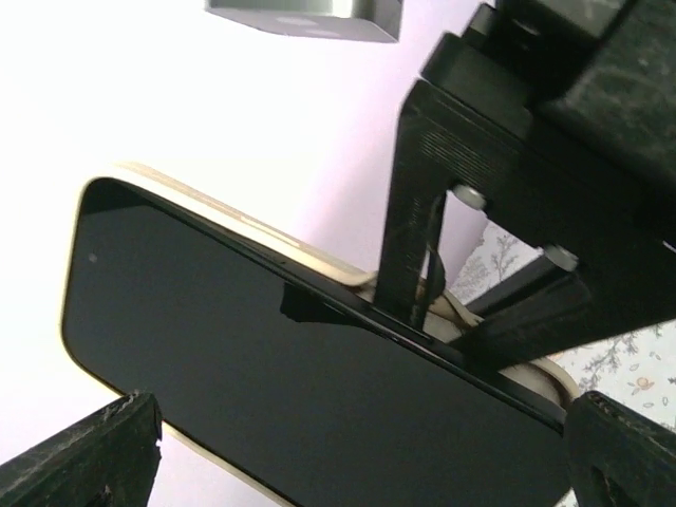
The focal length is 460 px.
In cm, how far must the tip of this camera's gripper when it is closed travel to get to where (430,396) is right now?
2.3

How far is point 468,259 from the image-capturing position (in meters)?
0.592

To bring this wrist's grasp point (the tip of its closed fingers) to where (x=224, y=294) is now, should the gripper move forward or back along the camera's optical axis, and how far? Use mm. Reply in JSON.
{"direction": "forward", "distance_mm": 28}

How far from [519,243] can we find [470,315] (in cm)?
46.2

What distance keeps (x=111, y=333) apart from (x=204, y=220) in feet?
0.180

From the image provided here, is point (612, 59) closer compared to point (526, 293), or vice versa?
point (612, 59)

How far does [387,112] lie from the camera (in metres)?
0.510

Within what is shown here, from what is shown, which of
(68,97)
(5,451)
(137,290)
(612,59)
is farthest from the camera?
(5,451)

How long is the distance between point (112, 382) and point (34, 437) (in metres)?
0.327

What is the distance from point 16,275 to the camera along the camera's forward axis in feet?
1.199

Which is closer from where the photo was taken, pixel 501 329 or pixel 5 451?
pixel 501 329

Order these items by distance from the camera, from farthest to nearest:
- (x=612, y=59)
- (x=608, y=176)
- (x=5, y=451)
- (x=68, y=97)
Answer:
1. (x=5, y=451)
2. (x=68, y=97)
3. (x=608, y=176)
4. (x=612, y=59)

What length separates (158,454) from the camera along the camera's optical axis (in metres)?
0.097

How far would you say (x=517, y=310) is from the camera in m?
0.105

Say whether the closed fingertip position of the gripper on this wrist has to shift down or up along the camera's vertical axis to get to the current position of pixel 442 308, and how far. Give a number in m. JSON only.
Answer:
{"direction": "up", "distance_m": 0.020}

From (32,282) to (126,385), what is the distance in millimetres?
285

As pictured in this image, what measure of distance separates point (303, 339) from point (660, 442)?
0.078 meters

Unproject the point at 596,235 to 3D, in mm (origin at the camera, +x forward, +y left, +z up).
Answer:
(81, -47, 3)

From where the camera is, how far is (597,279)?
85 millimetres

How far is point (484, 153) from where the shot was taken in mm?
81

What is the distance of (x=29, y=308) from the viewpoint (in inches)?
14.73

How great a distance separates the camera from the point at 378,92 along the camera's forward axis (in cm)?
50.1

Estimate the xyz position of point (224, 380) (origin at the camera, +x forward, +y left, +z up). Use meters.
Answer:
(0.134, 0.033, -0.037)

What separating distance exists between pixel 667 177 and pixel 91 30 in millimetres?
416

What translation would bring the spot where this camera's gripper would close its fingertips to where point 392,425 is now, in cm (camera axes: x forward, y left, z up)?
(2.2, -0.9, -1.0)

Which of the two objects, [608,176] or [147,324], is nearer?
[608,176]

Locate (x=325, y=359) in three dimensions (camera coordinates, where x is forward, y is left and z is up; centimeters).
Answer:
(11.9, 0.3, -2.8)
